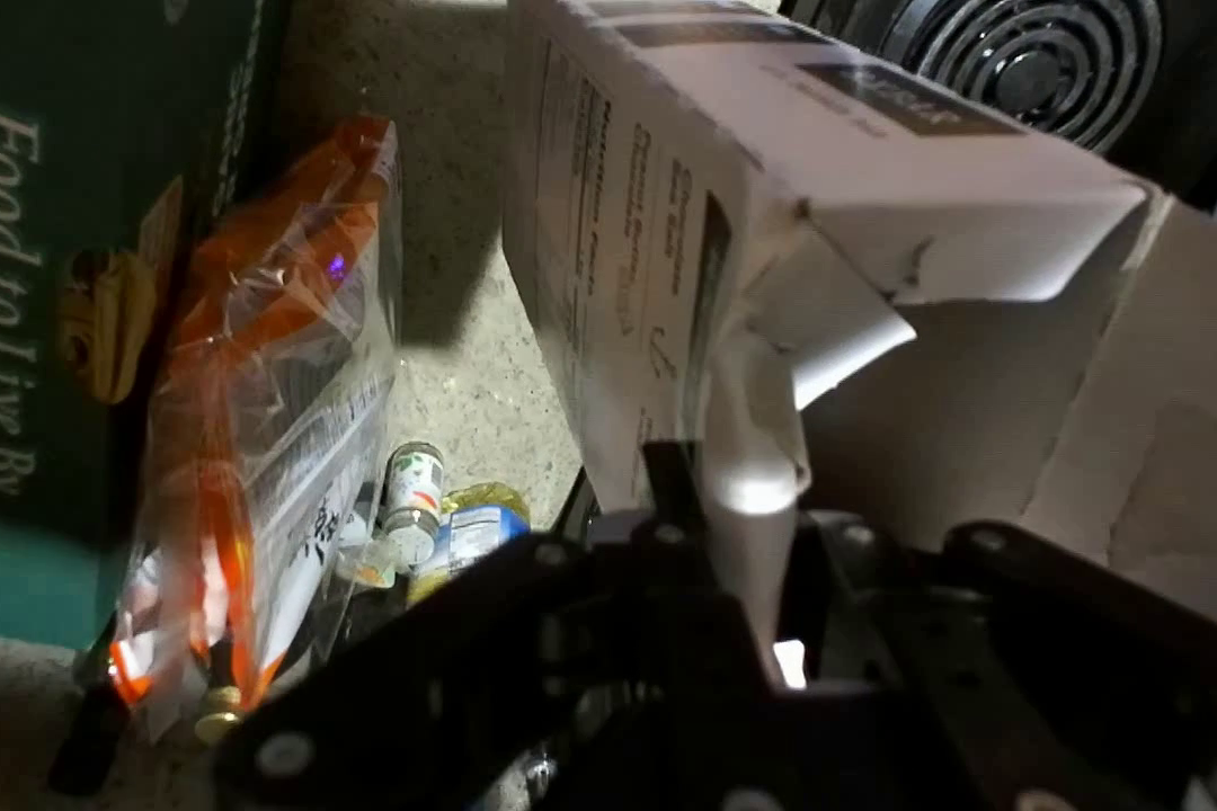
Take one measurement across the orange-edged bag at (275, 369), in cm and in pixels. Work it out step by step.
Physical span ~ 31.9 cm
Edges: (226, 692), (309, 153)
Apparent span = sqrt((309 - 226)**2 + (692 - 153)**2) = 545 px
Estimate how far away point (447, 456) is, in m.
0.76
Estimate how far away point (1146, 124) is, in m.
0.54
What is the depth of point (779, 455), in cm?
12.7
